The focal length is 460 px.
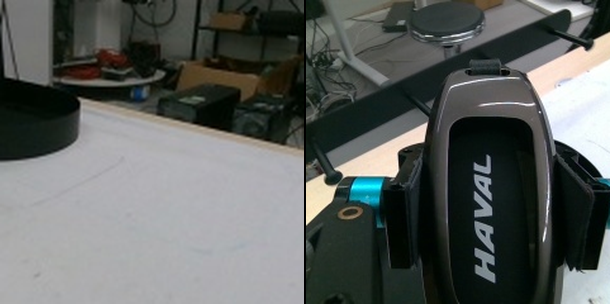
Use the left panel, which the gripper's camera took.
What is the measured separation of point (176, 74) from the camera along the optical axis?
359.8 centimetres

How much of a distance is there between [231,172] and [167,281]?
0.168 metres

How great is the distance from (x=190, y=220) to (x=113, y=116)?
0.238 meters

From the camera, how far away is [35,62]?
253.4cm

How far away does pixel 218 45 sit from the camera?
353.2 centimetres

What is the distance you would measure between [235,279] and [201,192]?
10.6 centimetres

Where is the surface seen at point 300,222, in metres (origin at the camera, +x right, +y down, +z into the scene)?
(0.096, 0.047, 0.320)

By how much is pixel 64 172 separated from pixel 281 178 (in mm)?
174

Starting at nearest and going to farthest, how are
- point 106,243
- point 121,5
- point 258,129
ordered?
point 106,243
point 258,129
point 121,5

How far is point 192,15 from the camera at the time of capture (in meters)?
3.562

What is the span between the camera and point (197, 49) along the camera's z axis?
364.1cm

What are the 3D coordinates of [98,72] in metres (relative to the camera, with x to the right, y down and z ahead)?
(-0.400, -0.576, 3.357)

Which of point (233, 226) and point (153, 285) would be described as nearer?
point (153, 285)

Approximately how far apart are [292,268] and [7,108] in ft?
1.187

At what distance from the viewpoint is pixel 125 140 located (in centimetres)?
44.6

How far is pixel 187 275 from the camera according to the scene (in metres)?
0.251

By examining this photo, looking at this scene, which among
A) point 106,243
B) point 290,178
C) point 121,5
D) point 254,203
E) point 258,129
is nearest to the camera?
point 106,243

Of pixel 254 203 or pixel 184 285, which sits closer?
pixel 184 285

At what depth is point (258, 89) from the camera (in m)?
2.584

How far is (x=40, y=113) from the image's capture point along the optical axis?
0.496m

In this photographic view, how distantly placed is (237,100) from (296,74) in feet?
3.397

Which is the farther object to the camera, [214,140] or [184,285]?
[214,140]

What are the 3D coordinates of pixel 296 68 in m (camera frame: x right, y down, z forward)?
(0.827, -0.484, 2.883)
